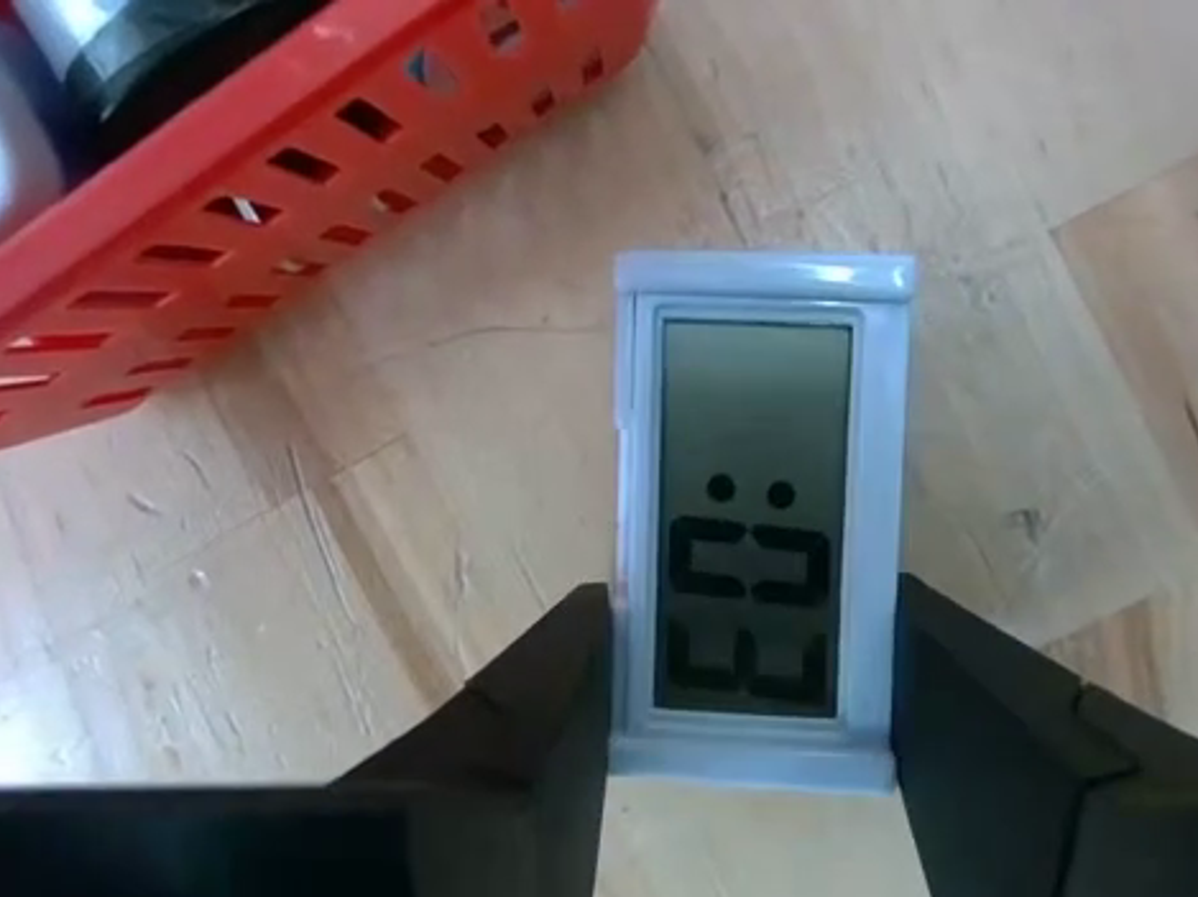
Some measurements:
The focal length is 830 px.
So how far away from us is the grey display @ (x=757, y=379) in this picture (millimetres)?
I'd estimate 84 millimetres.
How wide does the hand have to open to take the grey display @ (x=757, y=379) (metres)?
Just about 0.019 metres.
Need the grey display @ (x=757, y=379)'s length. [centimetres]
Best guess, 4.0 centimetres.
